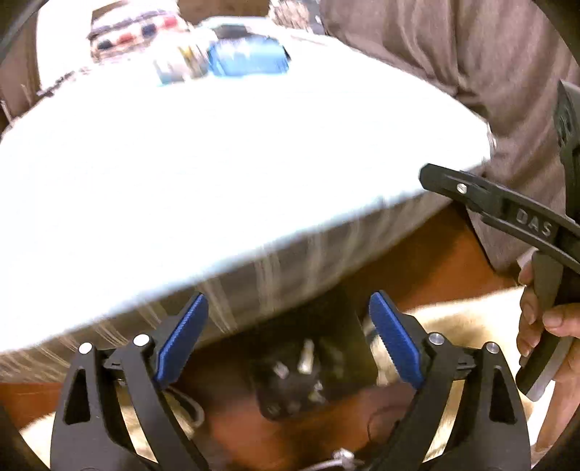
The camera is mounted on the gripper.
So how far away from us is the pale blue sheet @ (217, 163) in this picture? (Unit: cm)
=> The pale blue sheet @ (217, 163) sits about 11.1cm away.
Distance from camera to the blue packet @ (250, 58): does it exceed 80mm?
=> Yes.
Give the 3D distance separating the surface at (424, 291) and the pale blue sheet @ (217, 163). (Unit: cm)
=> ~77.4cm
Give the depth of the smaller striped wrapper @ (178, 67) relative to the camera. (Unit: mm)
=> 165mm, roughly.
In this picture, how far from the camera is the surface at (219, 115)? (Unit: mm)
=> Its depth is about 131mm.
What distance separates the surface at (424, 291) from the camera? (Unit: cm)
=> 65.2cm, roughly.
